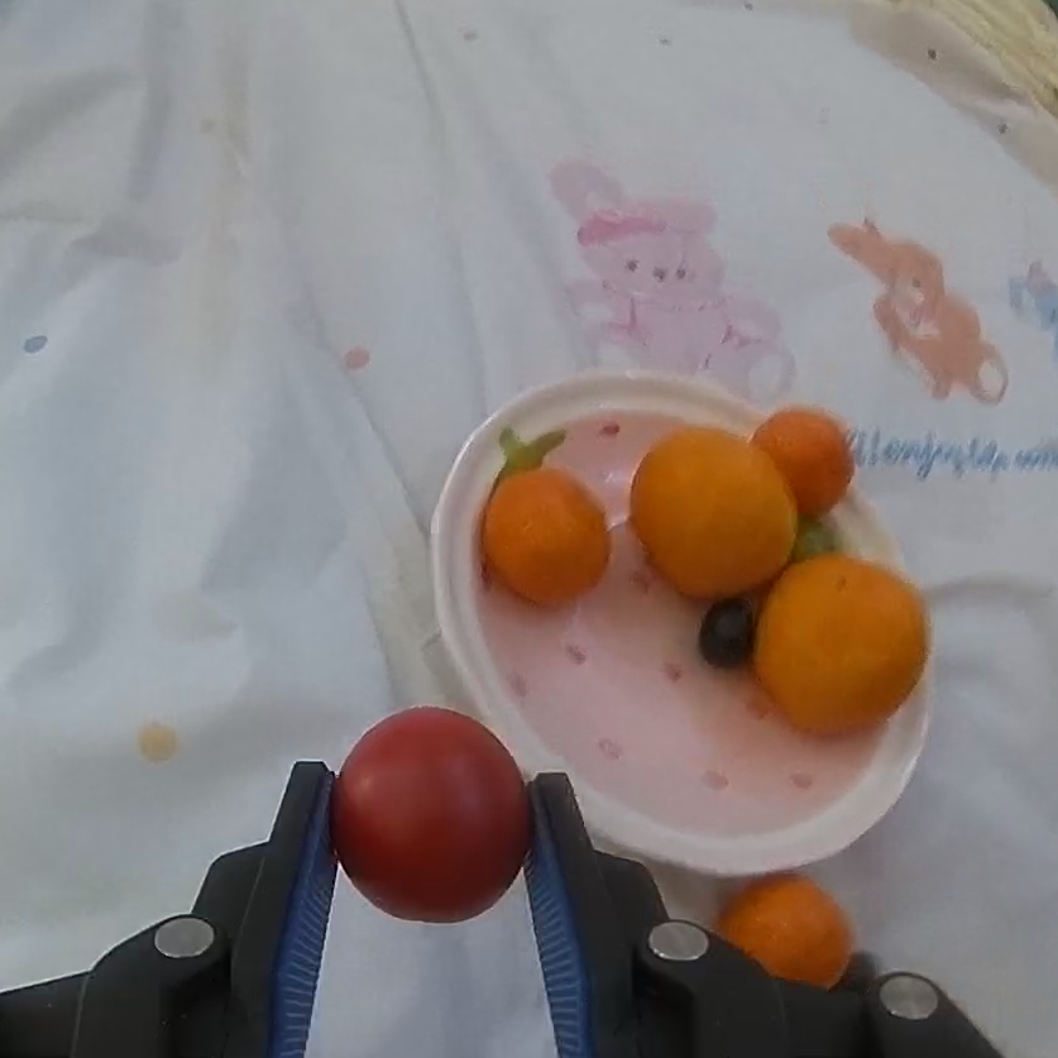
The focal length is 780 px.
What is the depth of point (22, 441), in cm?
25.0
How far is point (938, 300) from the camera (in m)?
0.369
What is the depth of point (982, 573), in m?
0.288
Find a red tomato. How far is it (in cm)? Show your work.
Pixel: (432, 798)
Endpoints: (431, 708), (431, 922)
Size in pixels = 922 - 708 = 214 px
Actual size ≈ 3.1 cm
Distance from the camera = focal length · actual size / size in pixels = 780 · 3.1 / 214 = 11.3 cm
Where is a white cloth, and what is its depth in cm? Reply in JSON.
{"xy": [235, 204], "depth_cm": 32.3}
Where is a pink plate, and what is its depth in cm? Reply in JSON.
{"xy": [678, 764], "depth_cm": 24.5}
